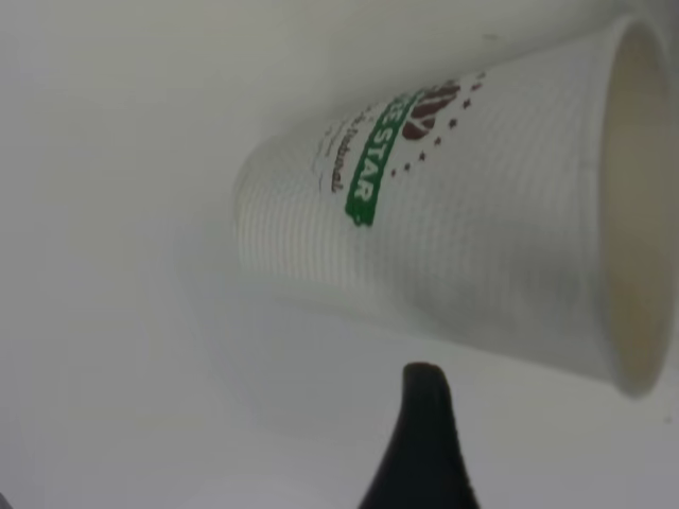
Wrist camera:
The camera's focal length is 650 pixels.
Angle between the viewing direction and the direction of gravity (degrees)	33°
